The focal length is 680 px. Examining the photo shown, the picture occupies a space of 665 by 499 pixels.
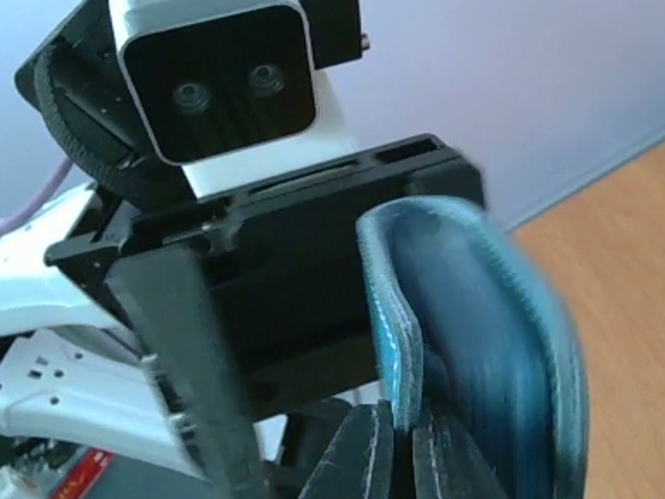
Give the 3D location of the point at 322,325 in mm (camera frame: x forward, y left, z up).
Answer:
(208, 3, -23)

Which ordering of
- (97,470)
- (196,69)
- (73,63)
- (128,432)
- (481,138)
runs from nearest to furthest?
(196,69) → (73,63) → (128,432) → (481,138) → (97,470)

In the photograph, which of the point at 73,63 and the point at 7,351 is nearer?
the point at 73,63

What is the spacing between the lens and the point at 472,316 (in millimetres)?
100

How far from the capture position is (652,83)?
27.52 inches

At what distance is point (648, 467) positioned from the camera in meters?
0.481

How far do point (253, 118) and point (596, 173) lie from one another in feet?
2.183

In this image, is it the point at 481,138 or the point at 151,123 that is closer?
the point at 151,123

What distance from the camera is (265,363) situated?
206 millimetres

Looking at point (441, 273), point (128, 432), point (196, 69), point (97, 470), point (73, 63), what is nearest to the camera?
point (441, 273)

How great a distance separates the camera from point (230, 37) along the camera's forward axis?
0.157 metres

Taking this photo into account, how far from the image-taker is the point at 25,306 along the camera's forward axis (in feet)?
1.218

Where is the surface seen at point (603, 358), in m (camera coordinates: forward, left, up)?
(0.557, -0.228, -0.092)

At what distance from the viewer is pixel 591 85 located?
2.279 ft

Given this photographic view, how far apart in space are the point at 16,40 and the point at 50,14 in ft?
0.134

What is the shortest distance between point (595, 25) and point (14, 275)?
1.874 ft

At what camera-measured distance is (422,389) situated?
9.2cm

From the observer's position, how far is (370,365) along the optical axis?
0.701 ft

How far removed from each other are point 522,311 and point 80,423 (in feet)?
1.405

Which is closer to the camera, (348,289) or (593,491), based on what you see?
(348,289)

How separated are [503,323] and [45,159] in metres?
0.670

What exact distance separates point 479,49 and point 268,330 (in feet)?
1.747

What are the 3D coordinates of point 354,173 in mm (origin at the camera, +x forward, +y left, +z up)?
(197, -7, 22)
